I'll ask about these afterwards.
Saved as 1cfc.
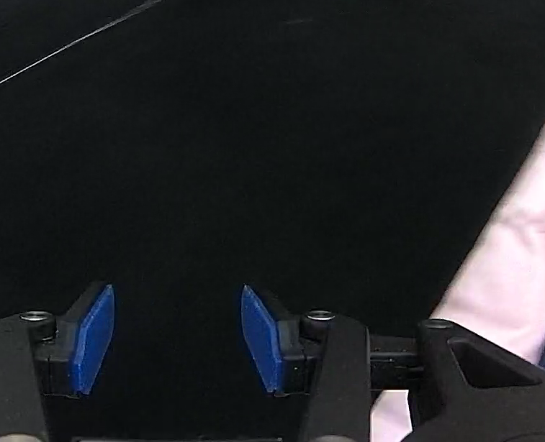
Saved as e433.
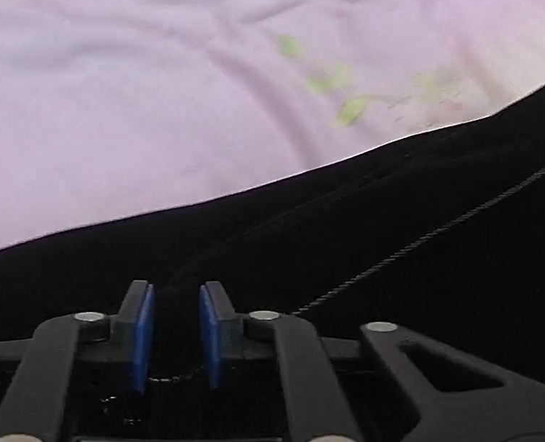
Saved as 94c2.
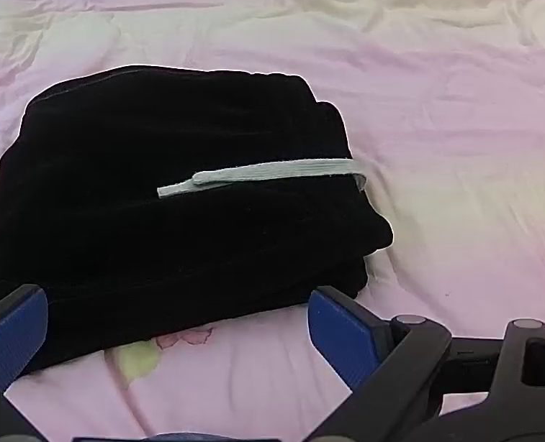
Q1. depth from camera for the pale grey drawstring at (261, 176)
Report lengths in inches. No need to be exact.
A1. 16 in

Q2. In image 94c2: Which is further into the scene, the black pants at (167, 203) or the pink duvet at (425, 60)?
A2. The pink duvet

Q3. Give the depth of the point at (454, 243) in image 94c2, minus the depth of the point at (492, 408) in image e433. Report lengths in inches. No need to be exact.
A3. 15 in

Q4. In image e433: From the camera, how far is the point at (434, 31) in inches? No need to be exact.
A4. 14 in

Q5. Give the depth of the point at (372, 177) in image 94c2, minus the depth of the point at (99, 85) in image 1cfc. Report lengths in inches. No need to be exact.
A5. 11 in

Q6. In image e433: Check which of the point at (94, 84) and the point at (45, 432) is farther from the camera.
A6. The point at (94, 84)

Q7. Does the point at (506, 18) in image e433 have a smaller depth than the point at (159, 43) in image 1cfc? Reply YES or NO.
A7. NO

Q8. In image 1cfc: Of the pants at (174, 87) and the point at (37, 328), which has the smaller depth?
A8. The point at (37, 328)

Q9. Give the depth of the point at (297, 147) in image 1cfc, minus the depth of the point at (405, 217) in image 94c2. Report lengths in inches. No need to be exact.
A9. -9 in

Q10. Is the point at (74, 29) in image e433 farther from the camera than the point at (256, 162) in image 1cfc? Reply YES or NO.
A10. YES

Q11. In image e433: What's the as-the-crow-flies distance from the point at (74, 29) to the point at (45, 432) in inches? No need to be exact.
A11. 12 in

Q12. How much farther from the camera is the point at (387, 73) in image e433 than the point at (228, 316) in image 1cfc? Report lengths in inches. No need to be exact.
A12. 4 in

